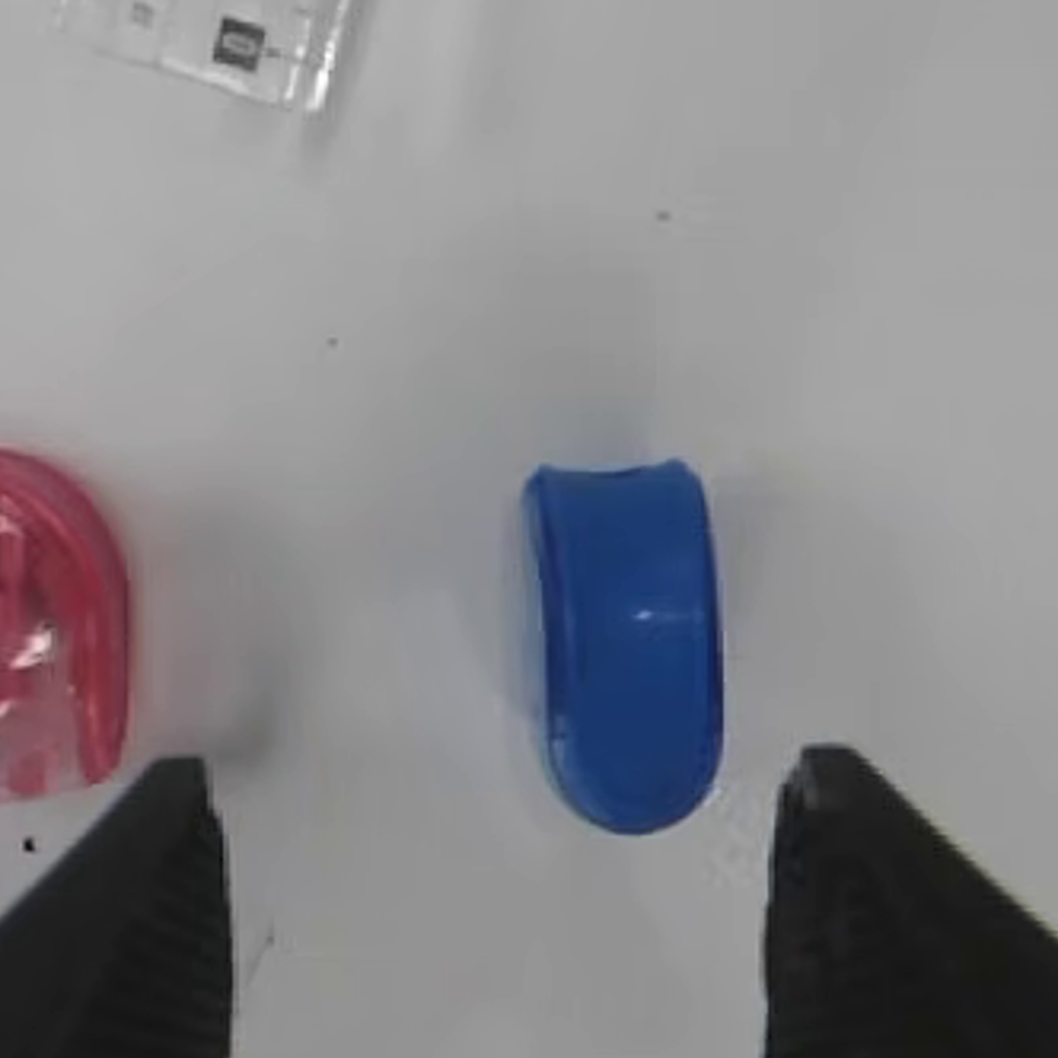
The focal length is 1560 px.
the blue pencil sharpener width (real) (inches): 0.8
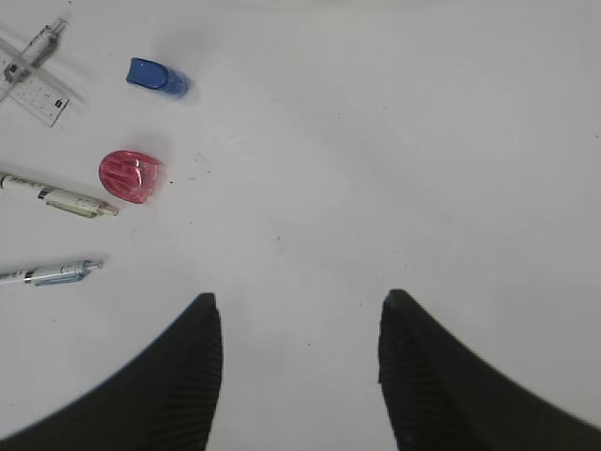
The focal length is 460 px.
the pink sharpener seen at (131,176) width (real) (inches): 1.7
